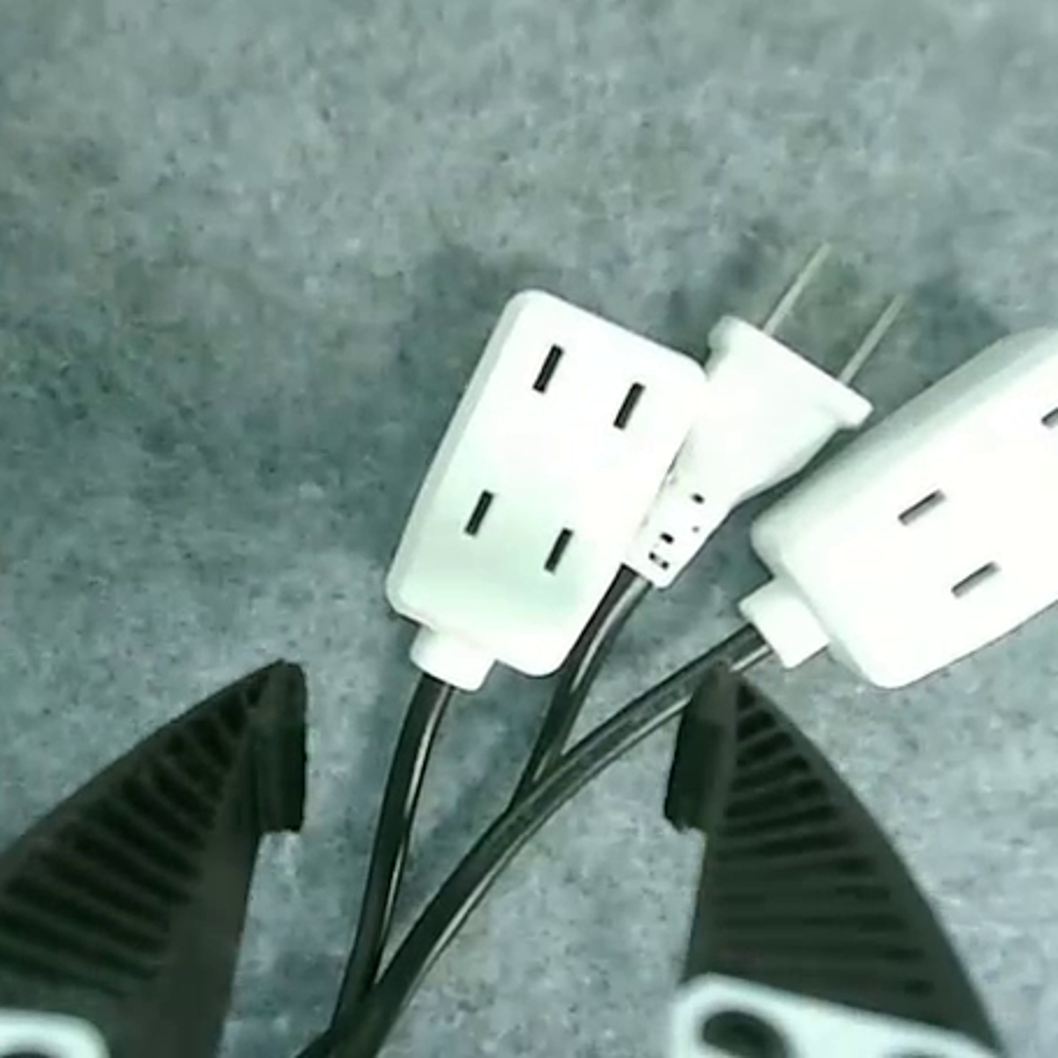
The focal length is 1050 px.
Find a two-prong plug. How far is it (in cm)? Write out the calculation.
Position in the image: (763, 405)
Opposite edges: (708, 362), (797, 470)
Size in pixels = √((797 − 708)² + (470 − 362)²) = 140 px
Physical size ≈ 2.0 cm
Depth = focal length × physical size ÷ size in pixels = 1050 × 2.0 ÷ 140 = 15.0 cm
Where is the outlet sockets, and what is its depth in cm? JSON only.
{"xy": [542, 480], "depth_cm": 14.1}
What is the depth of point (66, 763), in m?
0.173
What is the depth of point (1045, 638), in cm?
15.9
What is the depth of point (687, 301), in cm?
15.6
